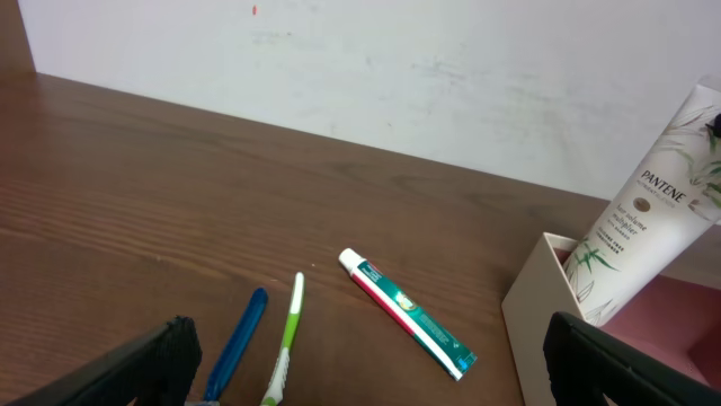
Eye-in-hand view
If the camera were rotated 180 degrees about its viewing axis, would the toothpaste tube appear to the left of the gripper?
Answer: yes
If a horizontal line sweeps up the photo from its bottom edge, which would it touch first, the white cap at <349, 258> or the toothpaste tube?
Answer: the toothpaste tube
